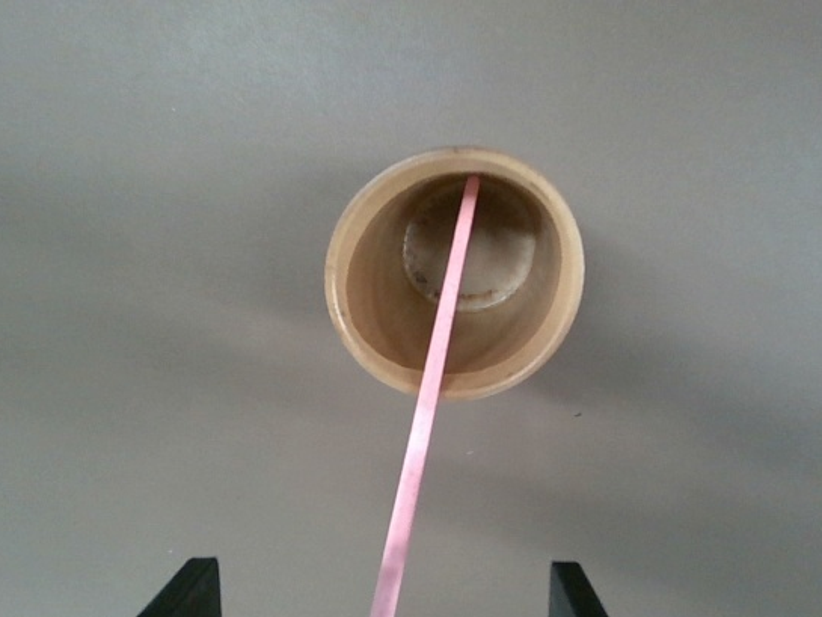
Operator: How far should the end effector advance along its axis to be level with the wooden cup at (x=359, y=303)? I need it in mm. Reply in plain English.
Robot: I'd say 55 millimeters.
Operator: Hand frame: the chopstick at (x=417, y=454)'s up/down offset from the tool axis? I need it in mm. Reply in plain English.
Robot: 29 millimeters up in the tool frame.
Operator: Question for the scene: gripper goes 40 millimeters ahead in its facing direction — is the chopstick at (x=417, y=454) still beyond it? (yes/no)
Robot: No.
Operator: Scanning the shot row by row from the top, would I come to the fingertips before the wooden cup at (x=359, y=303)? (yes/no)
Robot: No.
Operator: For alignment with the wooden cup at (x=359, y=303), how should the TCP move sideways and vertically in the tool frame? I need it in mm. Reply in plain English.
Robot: Move the gripper 14 millimeters to the left and 76 millimeters up.
